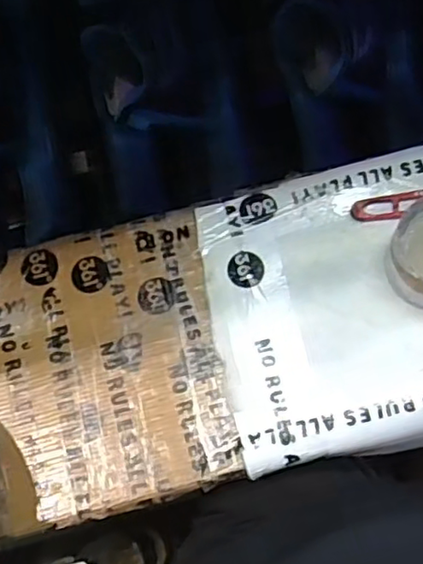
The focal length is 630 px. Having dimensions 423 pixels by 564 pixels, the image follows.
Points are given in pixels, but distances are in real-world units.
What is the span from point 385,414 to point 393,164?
230 millimetres

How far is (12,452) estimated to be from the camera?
53.1cm

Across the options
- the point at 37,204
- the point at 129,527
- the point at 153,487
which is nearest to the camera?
the point at 153,487

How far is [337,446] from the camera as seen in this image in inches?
19.62

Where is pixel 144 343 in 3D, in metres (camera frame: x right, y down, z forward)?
(-0.057, 0.055, 0.552)

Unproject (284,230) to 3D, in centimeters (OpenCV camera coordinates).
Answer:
(6.6, -4.5, 56.3)

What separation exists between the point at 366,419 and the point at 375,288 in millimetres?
117

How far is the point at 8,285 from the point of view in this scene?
0.583 metres

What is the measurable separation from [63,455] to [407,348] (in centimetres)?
30.3

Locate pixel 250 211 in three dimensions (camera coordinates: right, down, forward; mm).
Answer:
(37, -63, 574)

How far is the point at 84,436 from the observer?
53.0cm

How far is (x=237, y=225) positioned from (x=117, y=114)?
17.9cm

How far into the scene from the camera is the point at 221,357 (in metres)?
0.532

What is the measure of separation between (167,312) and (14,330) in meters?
0.133

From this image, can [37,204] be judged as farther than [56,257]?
Yes

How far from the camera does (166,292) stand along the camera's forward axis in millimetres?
565

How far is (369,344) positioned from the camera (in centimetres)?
52.4

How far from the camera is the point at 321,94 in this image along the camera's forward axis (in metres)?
0.647

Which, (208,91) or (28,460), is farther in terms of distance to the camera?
(208,91)

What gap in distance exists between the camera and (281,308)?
0.541 meters

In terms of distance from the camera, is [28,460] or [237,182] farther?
[237,182]

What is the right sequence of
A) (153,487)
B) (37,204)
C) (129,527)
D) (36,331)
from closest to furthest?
1. (153,487)
2. (36,331)
3. (37,204)
4. (129,527)

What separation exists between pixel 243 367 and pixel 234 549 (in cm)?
14.7
